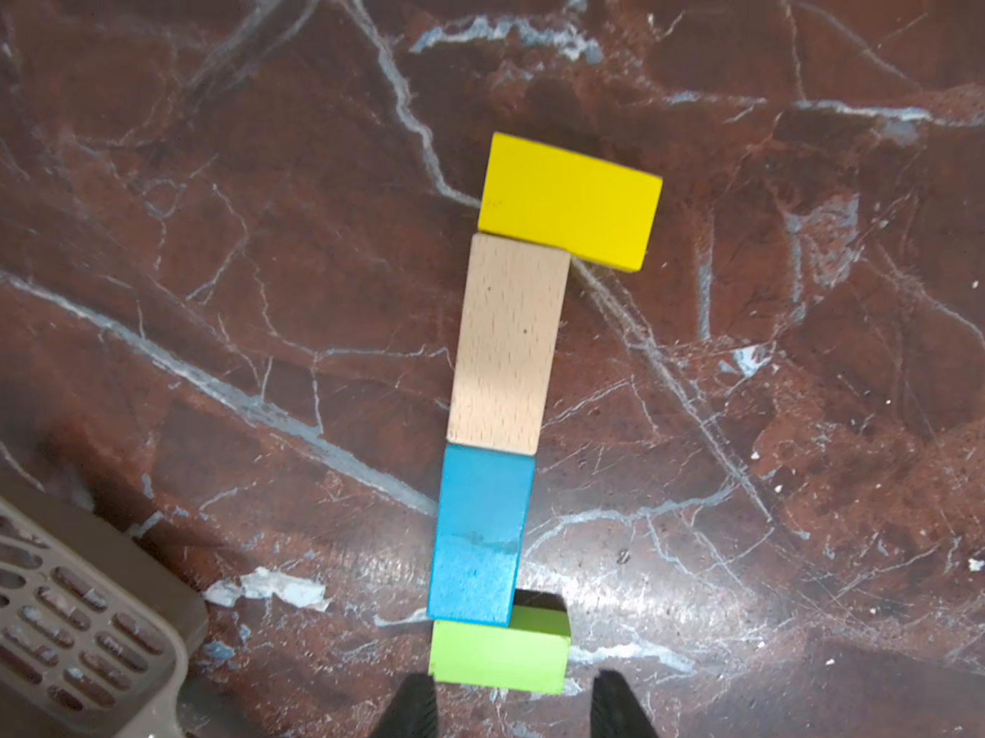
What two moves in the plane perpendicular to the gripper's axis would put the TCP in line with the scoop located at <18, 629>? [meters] 0.184 left and 0.055 down
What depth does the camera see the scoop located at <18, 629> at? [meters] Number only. 0.178
